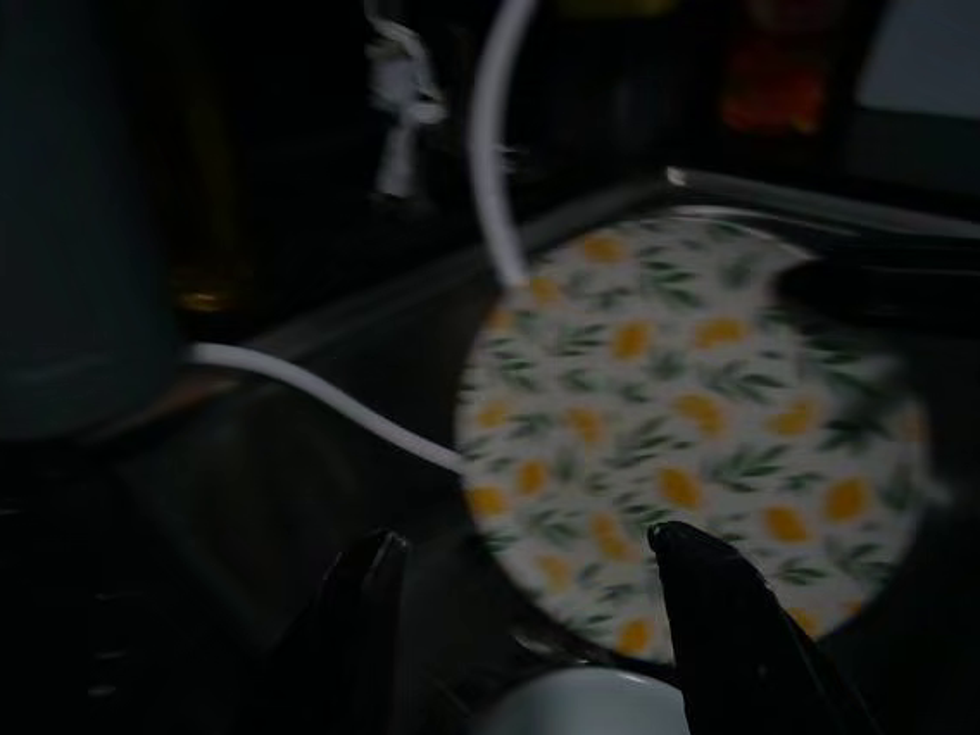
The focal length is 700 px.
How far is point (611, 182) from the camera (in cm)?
58.6
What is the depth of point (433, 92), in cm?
42.7
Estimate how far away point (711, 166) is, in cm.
61.0
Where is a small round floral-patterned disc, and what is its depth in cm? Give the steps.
Pixel: (644, 389)
Opposite edges: (465, 470), (913, 396)
Size in pixels = √((913 - 465)² + (470 - 396)²) = 454 px
Actual size ≈ 17.8 cm
Distance = focal length × actual size / size in pixels = 700 × 17.8 / 454 = 27.4 cm
